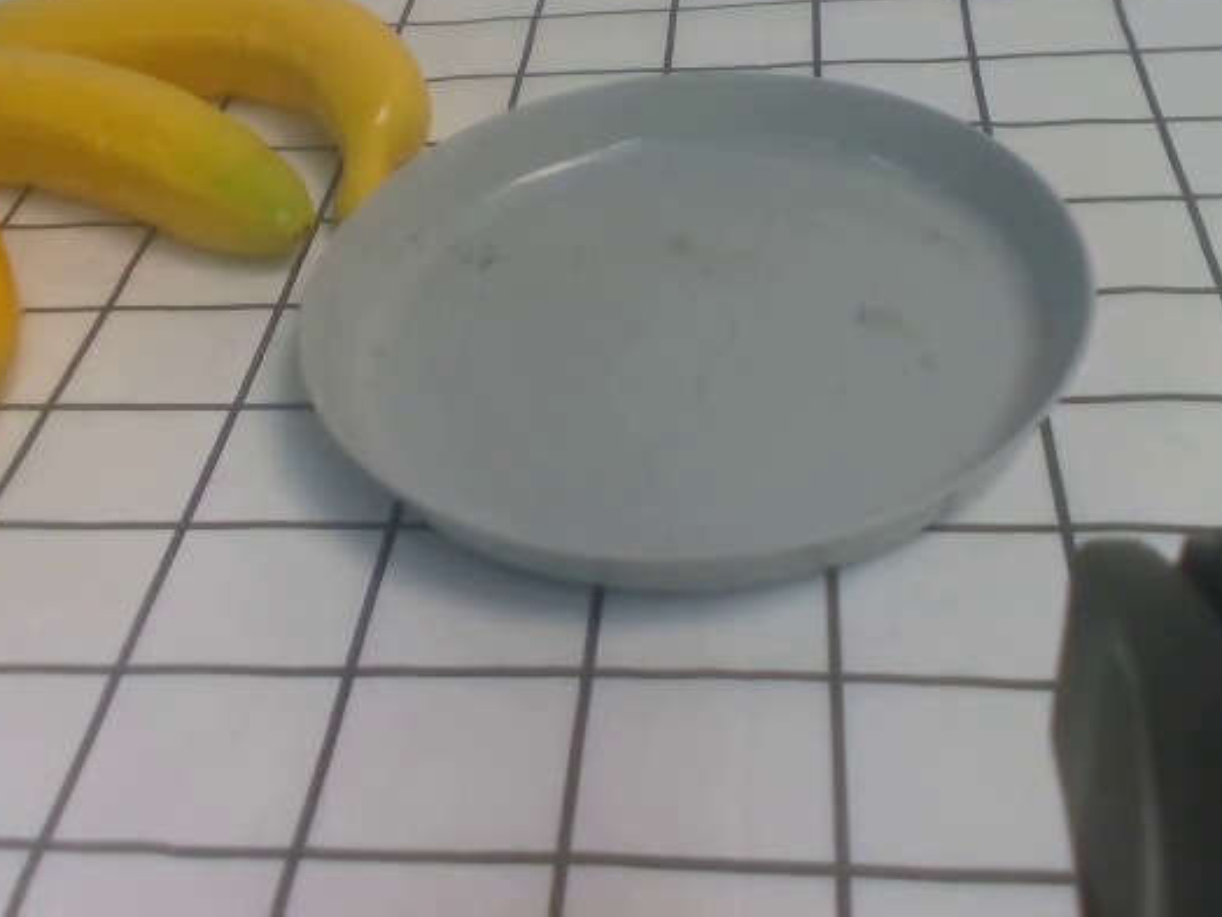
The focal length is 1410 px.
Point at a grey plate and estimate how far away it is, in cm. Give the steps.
Position in the image: (675, 332)
Endpoints: (302, 332), (1085, 332)
Apparent size = 1085 - 302 = 783 px
True size ~ 18.3 cm
Depth = focal length * true size / apparent size = 1410 * 18.3 / 783 = 33.0 cm
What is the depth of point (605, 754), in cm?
26.6
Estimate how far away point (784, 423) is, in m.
0.33
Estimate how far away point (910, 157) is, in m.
0.39
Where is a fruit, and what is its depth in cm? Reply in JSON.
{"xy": [260, 36], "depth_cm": 42.8}
